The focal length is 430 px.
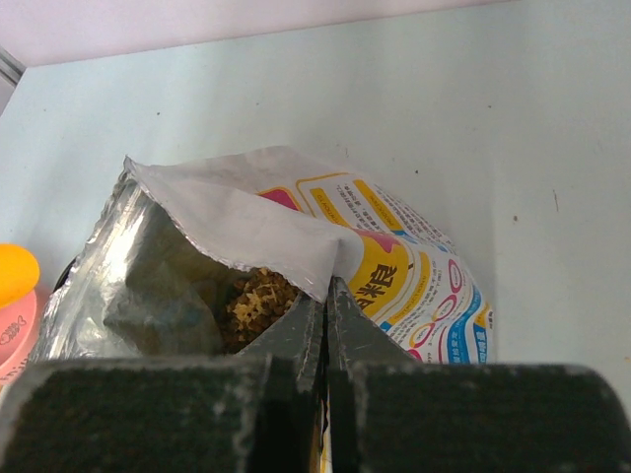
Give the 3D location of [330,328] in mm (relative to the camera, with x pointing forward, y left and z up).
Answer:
(100, -4, -22)

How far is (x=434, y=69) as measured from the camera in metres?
0.553

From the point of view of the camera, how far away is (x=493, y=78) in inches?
20.54

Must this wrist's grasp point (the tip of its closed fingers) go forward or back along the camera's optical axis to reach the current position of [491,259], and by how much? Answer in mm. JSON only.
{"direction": "forward", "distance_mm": 273}

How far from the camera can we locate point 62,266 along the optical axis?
564mm

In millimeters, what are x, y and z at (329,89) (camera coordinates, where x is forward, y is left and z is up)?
(584, -20, 203)

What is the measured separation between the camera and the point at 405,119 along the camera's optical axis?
52.8 cm

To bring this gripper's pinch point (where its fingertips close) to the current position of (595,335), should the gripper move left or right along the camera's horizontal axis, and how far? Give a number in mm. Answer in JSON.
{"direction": "right", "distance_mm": 246}

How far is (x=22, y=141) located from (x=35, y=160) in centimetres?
6.4

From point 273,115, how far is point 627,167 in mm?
425

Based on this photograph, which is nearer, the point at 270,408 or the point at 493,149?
the point at 270,408

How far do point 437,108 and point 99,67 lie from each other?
1.932 feet

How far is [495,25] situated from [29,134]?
74.1 centimetres

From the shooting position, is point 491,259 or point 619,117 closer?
point 491,259

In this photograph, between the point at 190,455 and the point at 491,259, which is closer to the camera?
the point at 190,455

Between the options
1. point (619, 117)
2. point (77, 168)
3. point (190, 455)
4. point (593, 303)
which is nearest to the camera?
point (190, 455)

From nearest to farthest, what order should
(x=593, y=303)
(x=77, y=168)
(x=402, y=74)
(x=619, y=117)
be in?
(x=593, y=303) → (x=619, y=117) → (x=402, y=74) → (x=77, y=168)

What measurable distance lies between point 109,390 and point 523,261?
44.0 cm

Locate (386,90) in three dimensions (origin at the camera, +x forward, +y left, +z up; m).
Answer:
(0.557, -0.095, 0.193)

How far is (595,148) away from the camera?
446mm

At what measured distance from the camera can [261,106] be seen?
0.601 m

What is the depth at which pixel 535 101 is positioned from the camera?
492 mm

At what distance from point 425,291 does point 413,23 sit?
52.2cm

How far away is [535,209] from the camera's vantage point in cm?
43.4

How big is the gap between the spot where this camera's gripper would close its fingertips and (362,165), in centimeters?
38.3

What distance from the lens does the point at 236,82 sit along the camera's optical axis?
25.17 inches

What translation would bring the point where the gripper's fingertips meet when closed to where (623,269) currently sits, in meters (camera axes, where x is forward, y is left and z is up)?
(0.237, -0.286, -0.013)
